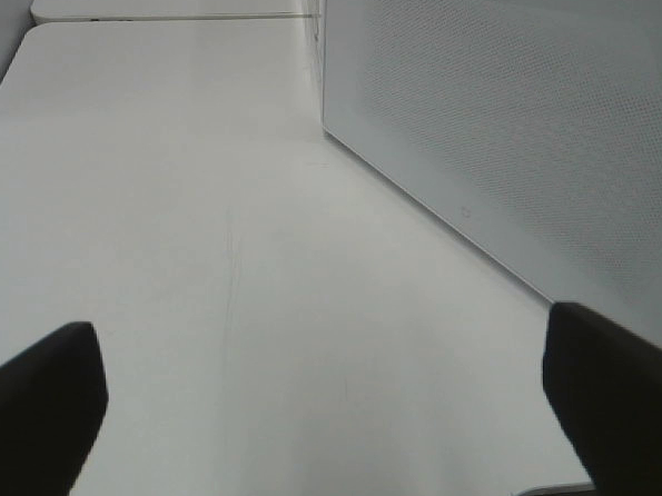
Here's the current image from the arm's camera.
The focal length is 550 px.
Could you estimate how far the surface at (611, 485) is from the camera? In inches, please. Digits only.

4.0

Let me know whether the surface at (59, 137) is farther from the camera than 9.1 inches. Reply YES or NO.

YES

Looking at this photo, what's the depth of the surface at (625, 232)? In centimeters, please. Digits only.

33.7

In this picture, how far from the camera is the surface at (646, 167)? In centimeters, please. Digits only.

30.6

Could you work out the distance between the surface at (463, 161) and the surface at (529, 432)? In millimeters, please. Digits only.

194

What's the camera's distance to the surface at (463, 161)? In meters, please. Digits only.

0.418

